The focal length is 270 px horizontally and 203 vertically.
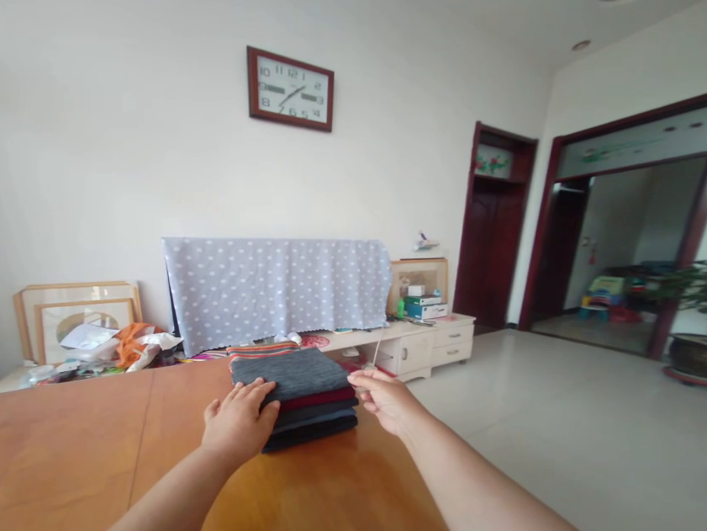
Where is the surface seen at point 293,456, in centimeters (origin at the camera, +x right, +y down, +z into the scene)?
(-9.0, 40.2, 37.7)

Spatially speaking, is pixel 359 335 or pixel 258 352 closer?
pixel 258 352

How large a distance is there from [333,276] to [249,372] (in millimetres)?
1187

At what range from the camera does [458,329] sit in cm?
223.1

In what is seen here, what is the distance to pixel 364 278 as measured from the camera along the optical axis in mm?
1770

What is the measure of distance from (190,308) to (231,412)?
40.03 inches

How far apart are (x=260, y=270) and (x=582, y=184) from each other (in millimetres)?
3793

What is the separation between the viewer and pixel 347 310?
1.733 meters

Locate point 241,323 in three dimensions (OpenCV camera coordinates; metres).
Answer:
(-0.594, 0.408, 1.318)

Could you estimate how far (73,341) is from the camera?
3.233ft

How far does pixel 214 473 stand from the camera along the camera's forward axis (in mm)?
227

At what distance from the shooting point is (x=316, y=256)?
5.042 ft

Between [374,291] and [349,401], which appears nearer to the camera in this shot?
[349,401]

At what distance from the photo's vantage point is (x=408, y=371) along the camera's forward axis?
6.216 feet

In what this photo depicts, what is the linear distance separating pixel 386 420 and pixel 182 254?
3.763ft

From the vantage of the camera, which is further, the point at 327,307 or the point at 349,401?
the point at 327,307

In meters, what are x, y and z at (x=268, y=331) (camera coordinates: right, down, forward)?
(-0.466, 0.487, 1.403)

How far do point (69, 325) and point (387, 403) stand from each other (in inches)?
71.80

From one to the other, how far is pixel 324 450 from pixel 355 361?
1556 millimetres

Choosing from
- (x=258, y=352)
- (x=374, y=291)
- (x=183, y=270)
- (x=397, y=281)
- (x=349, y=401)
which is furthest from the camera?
(x=397, y=281)

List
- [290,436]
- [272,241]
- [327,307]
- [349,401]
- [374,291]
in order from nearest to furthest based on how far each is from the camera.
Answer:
[290,436]
[349,401]
[272,241]
[327,307]
[374,291]

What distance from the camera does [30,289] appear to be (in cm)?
96.5

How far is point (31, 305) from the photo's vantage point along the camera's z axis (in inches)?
38.52
